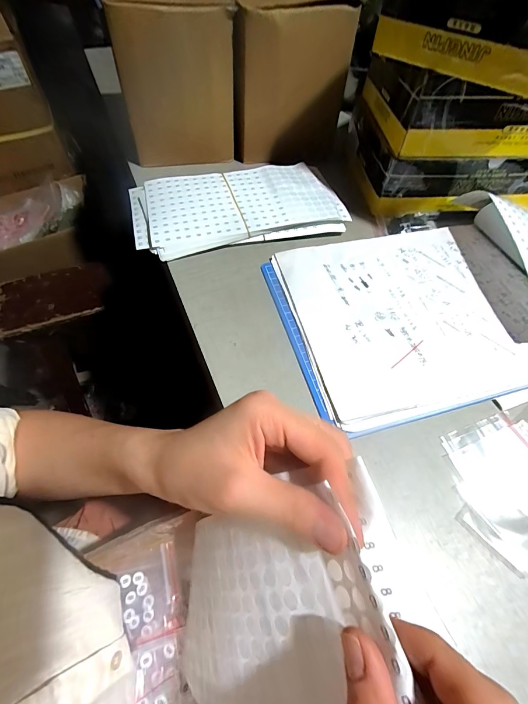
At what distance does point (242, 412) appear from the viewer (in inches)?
7.58

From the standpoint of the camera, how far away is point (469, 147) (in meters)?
0.364

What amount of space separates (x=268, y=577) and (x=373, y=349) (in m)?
0.207

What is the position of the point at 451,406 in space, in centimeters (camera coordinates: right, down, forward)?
(16.2, 4.7, 28.7)

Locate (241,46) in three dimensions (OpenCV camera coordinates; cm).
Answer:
(-2.7, -37.0, 39.2)

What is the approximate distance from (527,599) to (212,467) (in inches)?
8.99

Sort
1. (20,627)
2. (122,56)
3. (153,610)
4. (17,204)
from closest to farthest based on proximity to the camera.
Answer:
(20,627) → (153,610) → (122,56) → (17,204)

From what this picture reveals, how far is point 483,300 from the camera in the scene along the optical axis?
0.350m

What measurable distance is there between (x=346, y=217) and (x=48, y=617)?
47.0 centimetres

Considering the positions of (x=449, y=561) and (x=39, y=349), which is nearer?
(x=449, y=561)

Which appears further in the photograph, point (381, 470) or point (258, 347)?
point (258, 347)

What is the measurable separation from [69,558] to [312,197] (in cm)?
44.1

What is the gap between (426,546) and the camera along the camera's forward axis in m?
0.233

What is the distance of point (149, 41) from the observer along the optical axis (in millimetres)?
332

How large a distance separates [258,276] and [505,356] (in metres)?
0.252

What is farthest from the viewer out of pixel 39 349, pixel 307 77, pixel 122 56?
pixel 39 349

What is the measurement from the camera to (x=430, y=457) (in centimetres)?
26.8

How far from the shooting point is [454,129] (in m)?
0.348

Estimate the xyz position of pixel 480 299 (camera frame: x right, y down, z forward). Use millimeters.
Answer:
(229, -56, 353)

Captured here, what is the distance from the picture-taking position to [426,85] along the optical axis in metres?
0.316

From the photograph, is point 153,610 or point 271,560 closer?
point 271,560

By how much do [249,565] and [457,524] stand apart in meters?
0.152

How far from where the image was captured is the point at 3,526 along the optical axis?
206 mm
